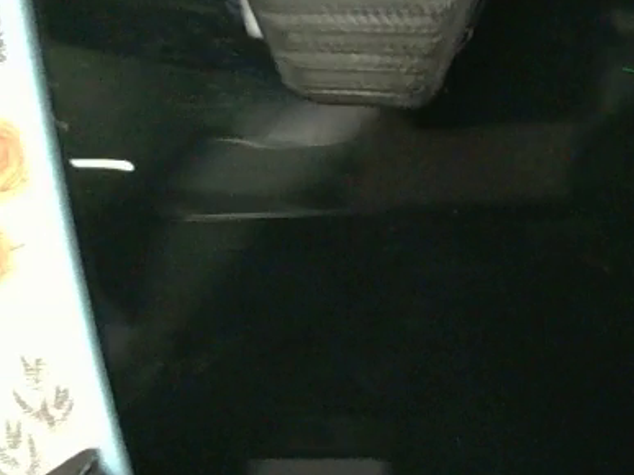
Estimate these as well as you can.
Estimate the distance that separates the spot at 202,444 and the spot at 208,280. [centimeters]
About 2.0 cm, straight-line.

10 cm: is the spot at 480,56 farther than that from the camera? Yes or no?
No.

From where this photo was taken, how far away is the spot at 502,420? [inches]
It's roughly 3.2 in from the lens.

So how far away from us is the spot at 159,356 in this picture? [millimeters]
The camera is 81 mm from the spot at 159,356.

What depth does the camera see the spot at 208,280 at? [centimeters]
It's roughly 7.8 cm from the lens.

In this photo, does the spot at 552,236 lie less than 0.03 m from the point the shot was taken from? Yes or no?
No.

